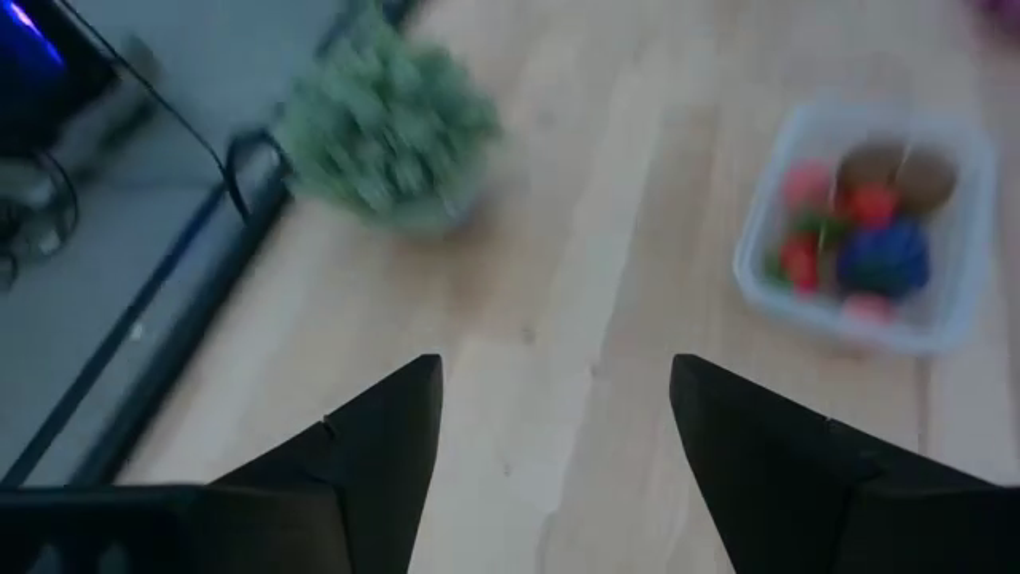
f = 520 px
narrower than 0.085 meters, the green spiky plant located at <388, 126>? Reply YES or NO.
NO
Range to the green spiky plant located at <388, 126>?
The green spiky plant located at <388, 126> sits about 31.5 centimeters away.
